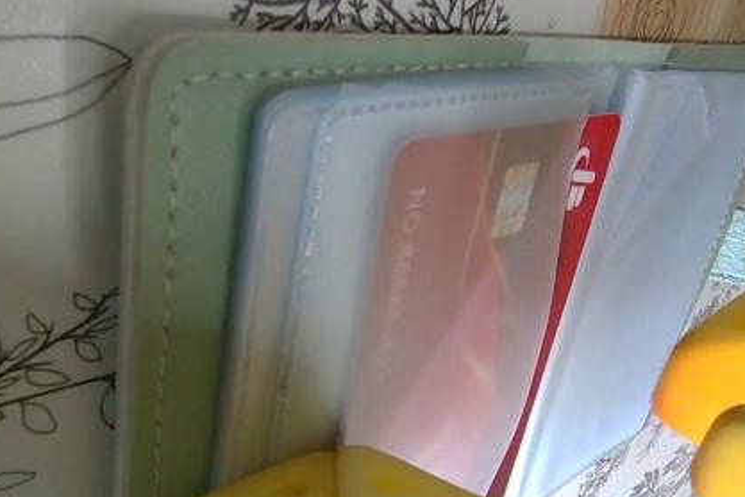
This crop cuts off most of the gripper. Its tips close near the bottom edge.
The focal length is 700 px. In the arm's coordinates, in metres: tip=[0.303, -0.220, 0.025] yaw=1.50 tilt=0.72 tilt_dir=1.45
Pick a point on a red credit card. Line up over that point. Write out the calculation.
Red credit card: at (599, 134)
Spot straight below the gripper: (291, 443)
Gap right in the image ≈ 0.057 m
Gap up in the image ≈ 0.035 m
Image right, in the arm's axes = (cos(yaw), sin(yaw)) = (cos(1.50), sin(1.50)) = (0.071, 0.997)
Image up, in the arm's axes = (-sin(yaw), cos(yaw)) = (-0.997, 0.071)
Move = gap right × image right + gap up × image up = 0.057 × (0.071, 0.997) + 0.035 × (-0.997, 0.071) = (-0.031, 0.059) m
Target = tip + move = (0.303, -0.220) + (-0.031, 0.059) = (0.272, -0.161) m
Distance to move = √((-0.031)² + 0.059²) = 0.067 m
Lined up before the move (within 0.02 m)? 0.067 ≥ 0.02, so no
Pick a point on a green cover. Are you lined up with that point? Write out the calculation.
Green cover: at (202, 86)
Spot straight below the gripper: (291, 443)
Gap right in the image ≈ -0.011 m
Gap up in the image ≈ 0.055 m
Image right, in the arm's axes = (cos(yaw), sin(yaw)) = (cos(1.50), sin(1.50)) = (0.071, 0.997)
Image up, in the arm's axes = (-sin(yaw), cos(yaw)) = (-0.997, 0.071)
Move = gap right × image right + gap up × image up = -0.011 × (0.071, 0.997) + 0.055 × (-0.997, 0.071) = (-0.056, -0.007) m
Target = tip + move = (0.303, -0.220) + (-0.056, -0.007) = (0.247, -0.227) m
Distance to move = √((-0.056)² + (-0.007)²) = 0.056 m
Lined up (within 0.02 m)? 0.056 ≥ 0.02, so no
